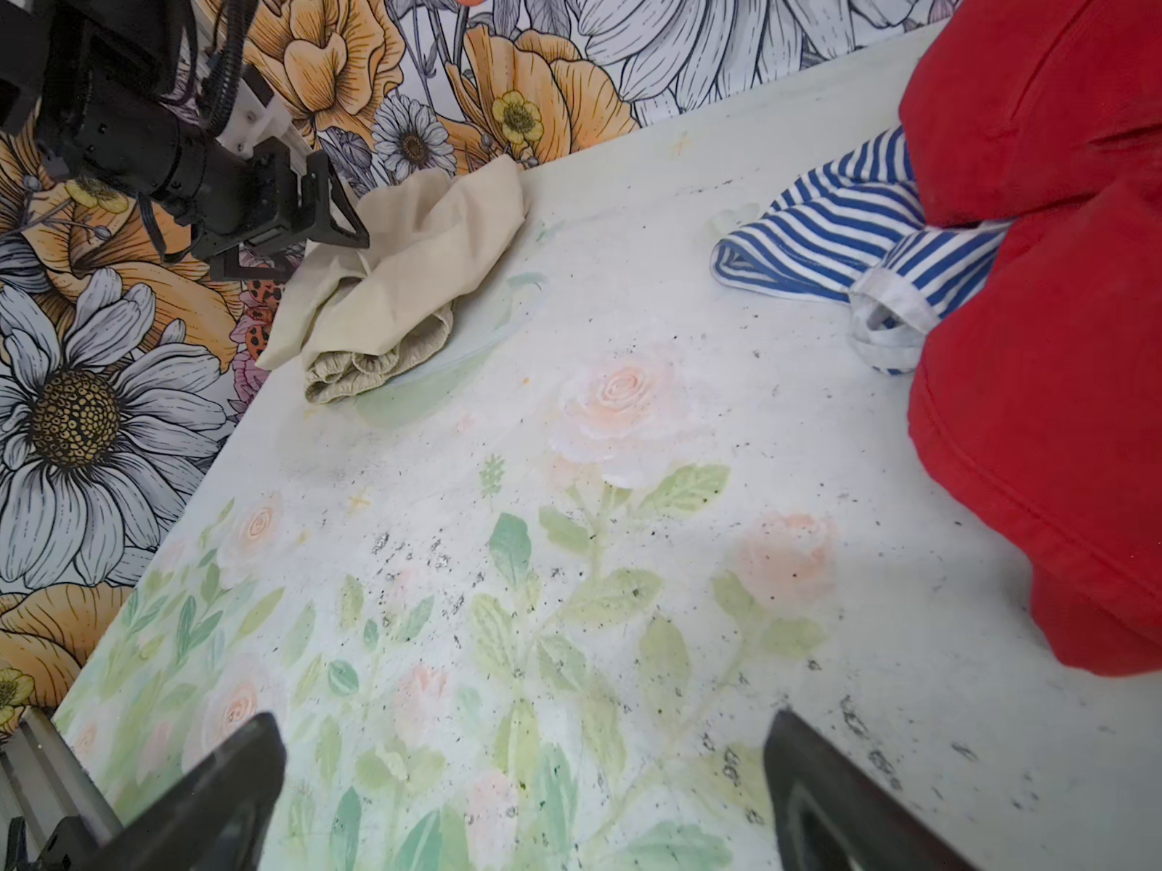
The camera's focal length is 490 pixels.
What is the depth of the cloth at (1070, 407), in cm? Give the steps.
Actual size: about 13.6 cm
Opposite edges: (1070, 215), (1070, 664)
Apparent size = 664 - 215 = 449 px
Depth = focal length * actual size / apparent size = 490 * 13.6 / 449 = 14.8 cm
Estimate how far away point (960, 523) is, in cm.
21.2
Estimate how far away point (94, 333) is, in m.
0.569
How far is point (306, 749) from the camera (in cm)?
32.5
